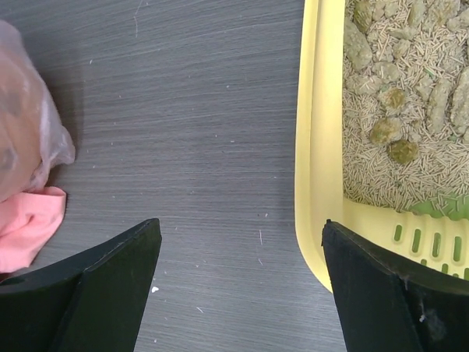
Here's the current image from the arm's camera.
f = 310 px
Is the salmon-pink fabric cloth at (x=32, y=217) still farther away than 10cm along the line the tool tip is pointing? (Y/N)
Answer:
Y
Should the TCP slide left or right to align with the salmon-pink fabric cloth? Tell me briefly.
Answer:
Left.
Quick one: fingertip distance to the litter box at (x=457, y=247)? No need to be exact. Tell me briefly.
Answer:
About 15cm from the litter box.
